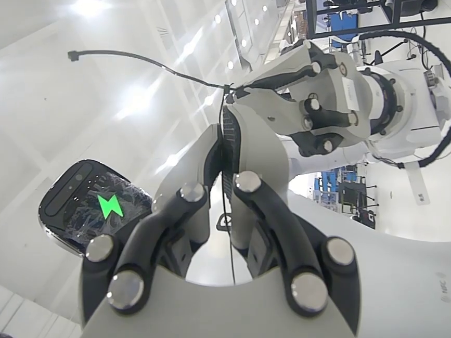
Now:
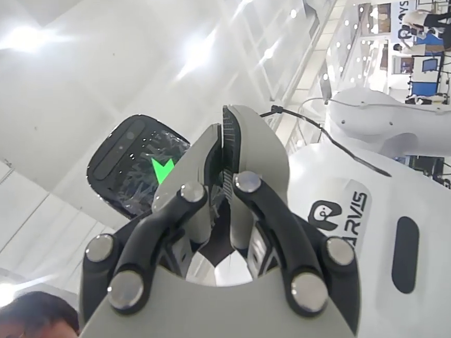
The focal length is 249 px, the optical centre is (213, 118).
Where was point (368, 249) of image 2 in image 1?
hidden
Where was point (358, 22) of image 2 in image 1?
hidden
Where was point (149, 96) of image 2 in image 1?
[87, 142]
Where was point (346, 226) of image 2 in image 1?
hidden
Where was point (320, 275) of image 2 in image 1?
on the gripper
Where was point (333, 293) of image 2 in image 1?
on the gripper
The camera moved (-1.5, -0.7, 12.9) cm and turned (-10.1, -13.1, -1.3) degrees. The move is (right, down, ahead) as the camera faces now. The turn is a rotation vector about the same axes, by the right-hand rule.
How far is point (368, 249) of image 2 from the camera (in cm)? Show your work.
In image 1: hidden, so can't triangulate
Depth by eye: about 21.9 cm
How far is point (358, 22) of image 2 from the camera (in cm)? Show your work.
In image 1: hidden, so can't triangulate
Depth by eye: about 591.1 cm
